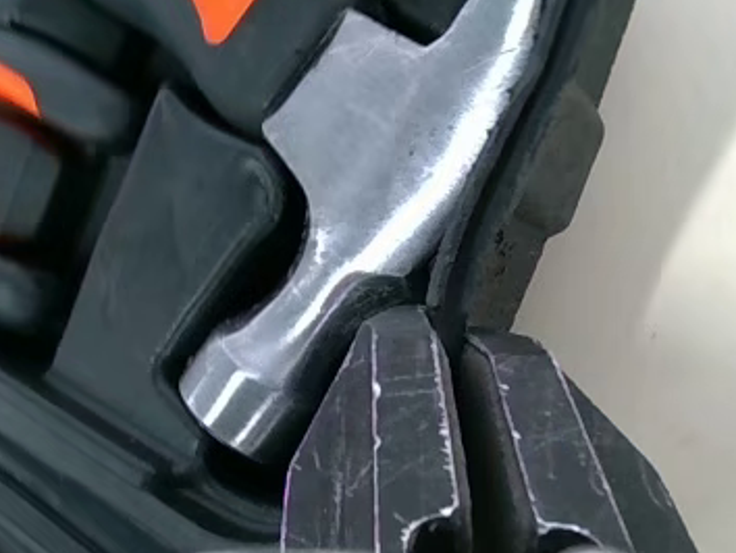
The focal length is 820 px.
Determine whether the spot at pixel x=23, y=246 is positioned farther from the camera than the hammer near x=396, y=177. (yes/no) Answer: yes
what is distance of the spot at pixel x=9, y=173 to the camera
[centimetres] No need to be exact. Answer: 16 centimetres
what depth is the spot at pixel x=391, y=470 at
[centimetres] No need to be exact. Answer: 7 centimetres
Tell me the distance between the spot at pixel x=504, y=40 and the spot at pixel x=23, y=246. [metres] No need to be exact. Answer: 0.10 metres
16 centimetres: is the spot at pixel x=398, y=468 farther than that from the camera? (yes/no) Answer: no
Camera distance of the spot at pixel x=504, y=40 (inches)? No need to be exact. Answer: 4 inches
